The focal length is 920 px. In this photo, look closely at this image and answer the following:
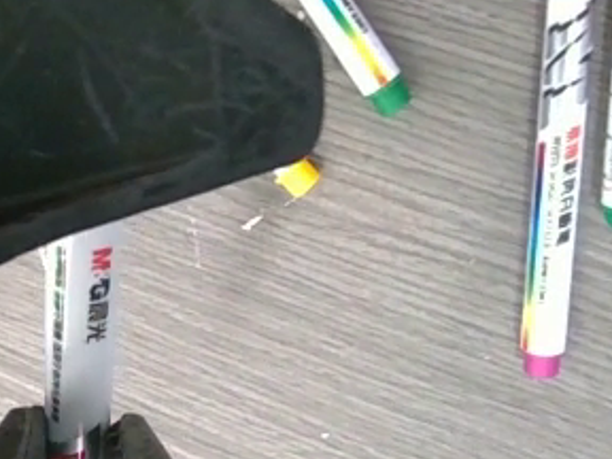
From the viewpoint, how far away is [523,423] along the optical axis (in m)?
0.278

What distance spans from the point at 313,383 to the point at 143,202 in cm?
20.4

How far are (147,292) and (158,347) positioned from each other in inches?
0.76

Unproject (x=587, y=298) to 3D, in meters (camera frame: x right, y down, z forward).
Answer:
(0.072, 0.019, 0.263)

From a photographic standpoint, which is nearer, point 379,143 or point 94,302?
point 94,302

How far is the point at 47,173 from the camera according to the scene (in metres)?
0.082

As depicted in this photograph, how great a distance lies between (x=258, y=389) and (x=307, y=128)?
204 mm

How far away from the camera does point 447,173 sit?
0.845 ft

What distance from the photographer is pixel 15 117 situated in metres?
0.079

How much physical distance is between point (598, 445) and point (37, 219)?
0.230m

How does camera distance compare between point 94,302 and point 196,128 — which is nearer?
point 196,128

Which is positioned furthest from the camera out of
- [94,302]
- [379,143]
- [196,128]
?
[379,143]

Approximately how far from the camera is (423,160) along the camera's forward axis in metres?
0.257

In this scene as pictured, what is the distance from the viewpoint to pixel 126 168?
0.086 m

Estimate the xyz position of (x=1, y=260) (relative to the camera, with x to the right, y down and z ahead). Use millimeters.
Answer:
(-28, 3, 80)

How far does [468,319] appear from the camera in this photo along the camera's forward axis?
0.885ft

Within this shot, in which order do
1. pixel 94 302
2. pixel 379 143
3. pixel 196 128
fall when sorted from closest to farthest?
pixel 196 128
pixel 94 302
pixel 379 143

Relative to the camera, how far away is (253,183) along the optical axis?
0.266 meters

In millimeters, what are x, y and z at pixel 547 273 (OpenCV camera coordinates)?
(59, 12, 252)

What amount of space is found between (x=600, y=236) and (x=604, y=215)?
11mm

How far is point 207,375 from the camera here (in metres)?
0.289

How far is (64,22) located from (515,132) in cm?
18.8
